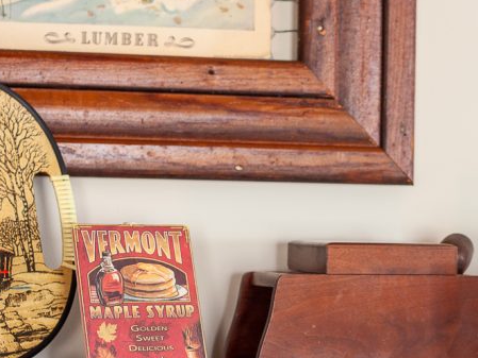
(1) How big is the wooden box lid at pixel x=381, y=257 along its longest side? Report lengths in cm. Round it. Just the number.
Solution: 16
(2) Need depth of the wooden box lid at pixel x=381, y=257 from the camera. Report lengths in cm. Round it. Just the number.
Solution: 138
